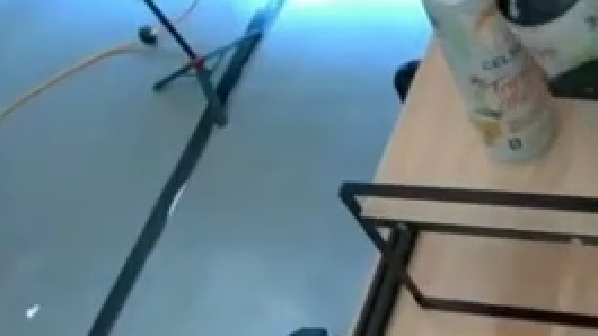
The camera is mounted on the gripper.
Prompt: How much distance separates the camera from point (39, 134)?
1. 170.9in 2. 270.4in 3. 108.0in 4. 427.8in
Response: 3.

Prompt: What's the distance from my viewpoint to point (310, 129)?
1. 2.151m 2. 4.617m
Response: 1.

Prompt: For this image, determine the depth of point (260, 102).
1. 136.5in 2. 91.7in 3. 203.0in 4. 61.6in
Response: 2.

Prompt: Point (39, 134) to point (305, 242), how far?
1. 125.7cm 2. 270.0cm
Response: 1.

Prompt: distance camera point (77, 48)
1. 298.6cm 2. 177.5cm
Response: 1.

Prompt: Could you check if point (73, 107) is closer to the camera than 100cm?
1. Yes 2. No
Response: 2.

